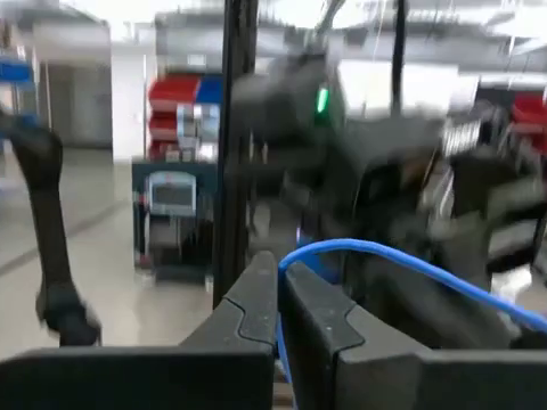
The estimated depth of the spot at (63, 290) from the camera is 0.52 meters.
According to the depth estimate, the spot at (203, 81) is 3.75 meters from the camera.
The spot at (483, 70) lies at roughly 4.60 meters from the camera.
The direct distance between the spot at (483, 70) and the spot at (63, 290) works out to 5.25 meters.
